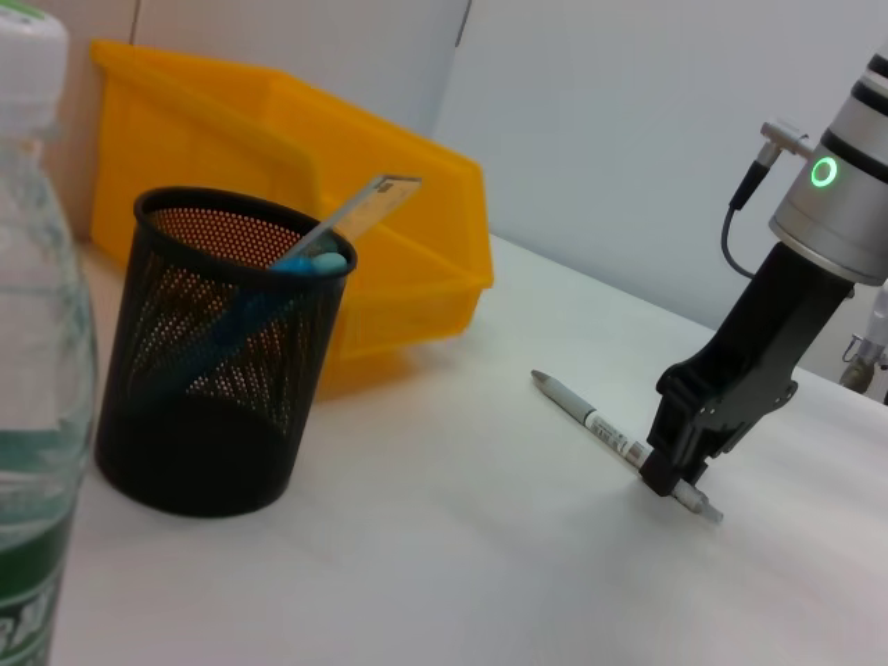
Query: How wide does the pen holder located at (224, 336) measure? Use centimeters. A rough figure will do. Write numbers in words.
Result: Eight centimetres.
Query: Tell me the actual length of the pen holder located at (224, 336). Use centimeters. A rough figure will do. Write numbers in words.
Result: Thirteen centimetres.
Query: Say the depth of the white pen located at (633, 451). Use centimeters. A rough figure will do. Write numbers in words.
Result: Forty-eight centimetres.
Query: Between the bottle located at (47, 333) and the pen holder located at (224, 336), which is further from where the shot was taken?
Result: The pen holder.
